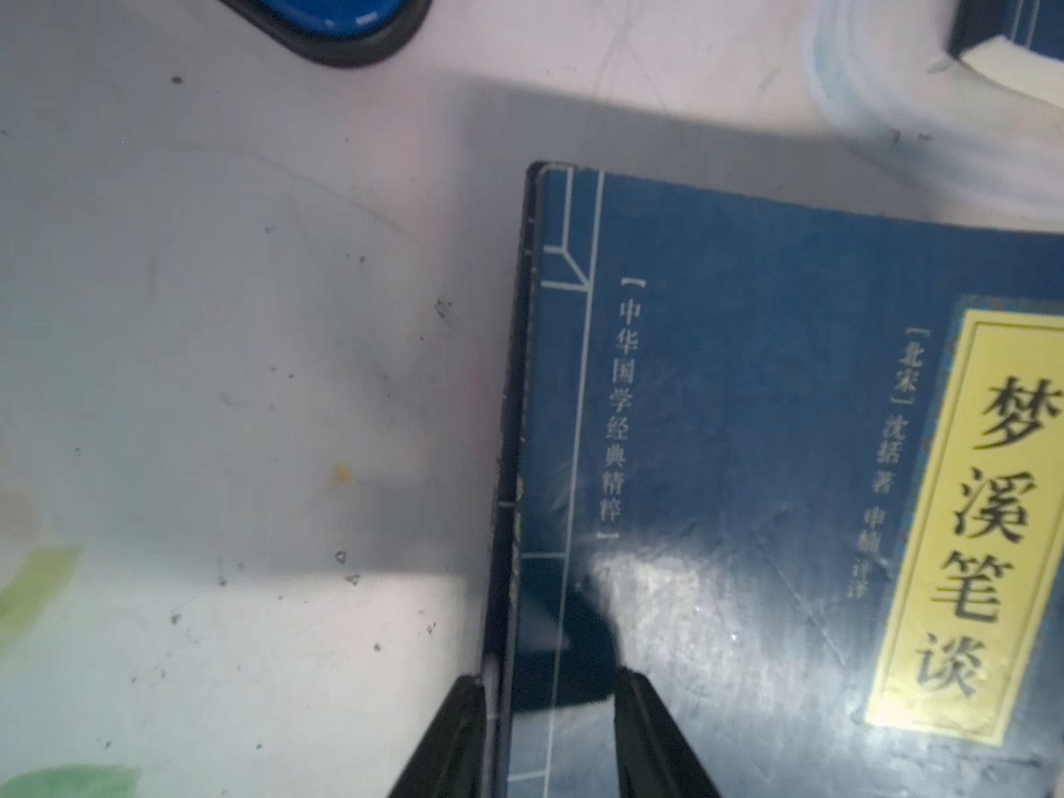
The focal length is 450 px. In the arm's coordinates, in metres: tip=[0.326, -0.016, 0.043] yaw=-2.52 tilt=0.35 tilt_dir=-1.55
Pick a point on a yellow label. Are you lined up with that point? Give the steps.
Yellow label: pixel (1036, 372)
Going straight down, the gripper lands at: (549, 680)
Gap right in the picture ≈ 0.097 m
Gap up in the picture ≈ 0.061 m
Picture right, in the arm's axes = (cos(yaw), sin(yaw)) = (cos(-2.52), sin(-2.52)) = (-0.813, -0.582)
Picture up, in the arm's axes = (-sin(yaw), cos(yaw)) = (0.582, -0.813)
Move = gap right × picture right + gap up × picture up = 0.097 × (-0.813, -0.582) + 0.061 × (0.582, -0.813) = (-0.043, -0.106) m
Target = tip + move = (0.326, -0.016) + (-0.043, -0.106) = (0.283, -0.122) m
Distance to move = √((-0.043)² + (-0.106)²) = 0.114 m
Lined up (within 0.02 m)? 0.114 ≥ 0.02, so no
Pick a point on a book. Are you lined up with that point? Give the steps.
Book: pixel (840, 425)
Going straight down, the gripper lands at: (549, 680)
Gap right in the picture ≈ 0.061 m
Gap up in the picture ≈ 0.050 m
Picture right, in the arm's axes = (cos(yaw), sin(yaw)) = (cos(-2.52), sin(-2.52)) = (-0.813, -0.582)
Picture up, in the arm's axes = (-sin(yaw), cos(yaw)) = (0.582, -0.813)
Move = gap right × picture right + gap up × picture up = 0.061 × (-0.813, -0.582) + 0.050 × (0.582, -0.813) = (-0.020, -0.076) m
Target = tip + move = (0.326, -0.016) + (-0.020, -0.076) = (0.306, -0.092) m
Distance to move = √((-0.020)² + (-0.076)²) = 0.079 m
Lined up (within 0.02 m)? 0.079 ≥ 0.02, so no
